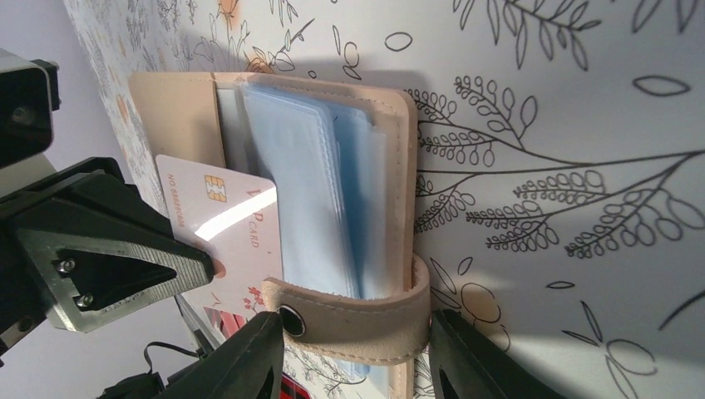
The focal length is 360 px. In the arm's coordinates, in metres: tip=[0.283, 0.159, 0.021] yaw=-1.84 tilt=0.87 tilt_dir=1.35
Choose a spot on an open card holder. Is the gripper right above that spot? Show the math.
Open card holder: pixel (186, 108)
Where the gripper would land: (361, 329)
Gap right in the picture ≈ -0.116 m
Gap up in the picture ≈ 0.042 m
Picture right, in the arm's axes = (cos(yaw), sin(yaw)) = (cos(-1.84), sin(-1.84)) = (-0.266, -0.964)
Picture up, in the arm's axes = (-sin(yaw), cos(yaw)) = (0.964, -0.266)
Move = gap right * picture right + gap up * picture up = -0.116 * (-0.266, -0.964) + 0.042 * (0.964, -0.266) = (0.071, 0.101) m
Target = tip + move = (0.283, 0.159) + (0.071, 0.101) = (0.354, 0.260) m
Length of the move = sqrt(0.071^2 + 0.101^2) = 0.123 m
Lined up (within 0.02 m)? 0.123 >= 0.02, so no
